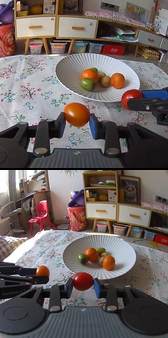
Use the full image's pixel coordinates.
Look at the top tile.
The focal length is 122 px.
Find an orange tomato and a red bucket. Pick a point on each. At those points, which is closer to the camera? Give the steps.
Orange tomato: at (77, 114), depth ≈ 14.4 cm
Red bucket: at (2, 41), depth ≈ 92.3 cm
Comparison: 14.4 < 92.3
Closer to the camera: orange tomato
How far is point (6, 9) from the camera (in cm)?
77.1
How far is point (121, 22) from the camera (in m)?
1.089
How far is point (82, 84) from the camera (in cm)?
25.6
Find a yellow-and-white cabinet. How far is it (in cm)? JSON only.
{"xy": [53, 25], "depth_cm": 96.7}
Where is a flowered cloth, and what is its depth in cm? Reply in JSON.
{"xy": [7, 90], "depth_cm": 25.1}
